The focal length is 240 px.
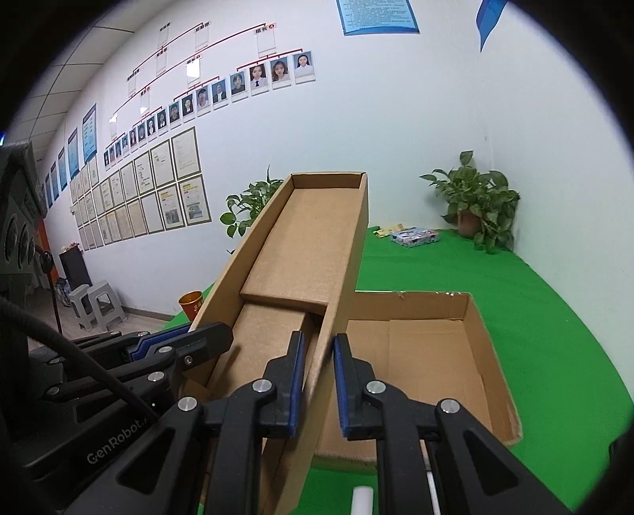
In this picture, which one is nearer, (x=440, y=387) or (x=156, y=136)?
(x=440, y=387)

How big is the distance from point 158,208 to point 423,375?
5.919ft

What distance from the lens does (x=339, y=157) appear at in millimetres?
1068

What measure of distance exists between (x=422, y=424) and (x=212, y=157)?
58.42 inches

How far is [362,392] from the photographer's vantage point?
76 mm

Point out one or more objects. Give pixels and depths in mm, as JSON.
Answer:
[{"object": "narrow cardboard box", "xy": [306, 237], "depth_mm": 189}, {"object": "wide carton", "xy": [428, 357], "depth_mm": 389}, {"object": "small patterned packet", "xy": [413, 237], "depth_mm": 920}]

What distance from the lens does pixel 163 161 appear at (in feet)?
4.104

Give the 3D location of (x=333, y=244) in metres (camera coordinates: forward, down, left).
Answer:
(0.180, -0.022, -0.010)

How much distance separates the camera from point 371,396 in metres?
0.072

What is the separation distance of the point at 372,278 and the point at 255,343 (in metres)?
0.597

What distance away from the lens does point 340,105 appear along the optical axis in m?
0.948

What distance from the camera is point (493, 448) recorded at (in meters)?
0.042

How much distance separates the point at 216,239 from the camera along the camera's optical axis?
55.99 inches

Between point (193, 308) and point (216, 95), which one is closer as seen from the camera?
point (193, 308)

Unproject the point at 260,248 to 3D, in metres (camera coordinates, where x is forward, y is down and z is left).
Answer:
(0.190, -0.020, 0.047)

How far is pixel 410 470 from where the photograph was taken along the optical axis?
42 millimetres

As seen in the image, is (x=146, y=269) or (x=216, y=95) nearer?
(x=216, y=95)

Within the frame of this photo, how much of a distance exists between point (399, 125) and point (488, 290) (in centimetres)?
82.1
